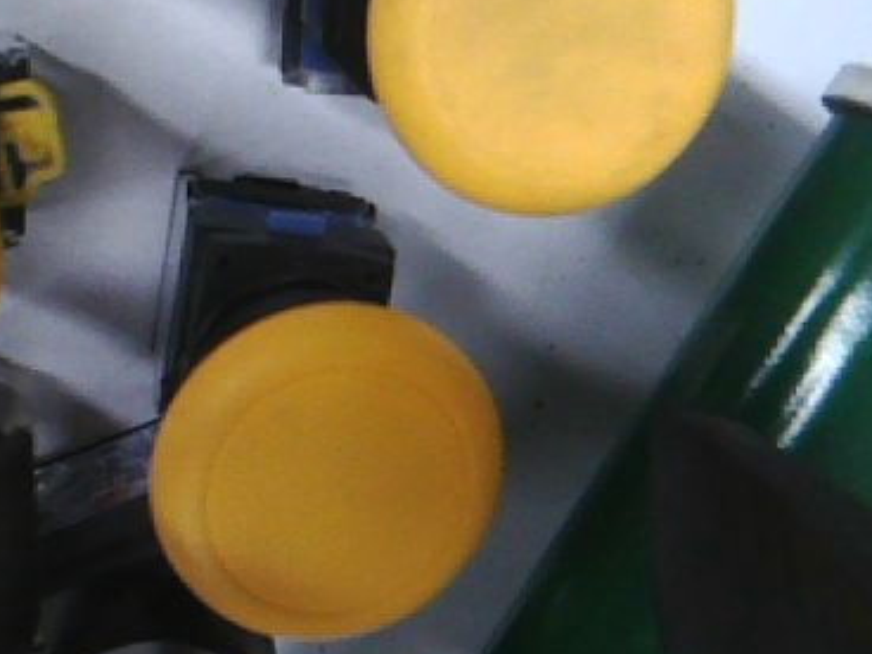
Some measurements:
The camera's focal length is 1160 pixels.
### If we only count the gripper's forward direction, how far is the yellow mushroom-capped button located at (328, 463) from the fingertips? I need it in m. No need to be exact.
0.01 m more.

